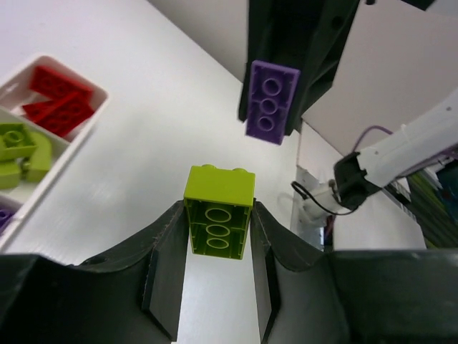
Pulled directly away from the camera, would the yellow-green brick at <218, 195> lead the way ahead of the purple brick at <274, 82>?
No.

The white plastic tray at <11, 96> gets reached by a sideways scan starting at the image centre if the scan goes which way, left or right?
Left.

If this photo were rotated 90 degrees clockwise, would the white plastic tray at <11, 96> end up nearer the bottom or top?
Top.

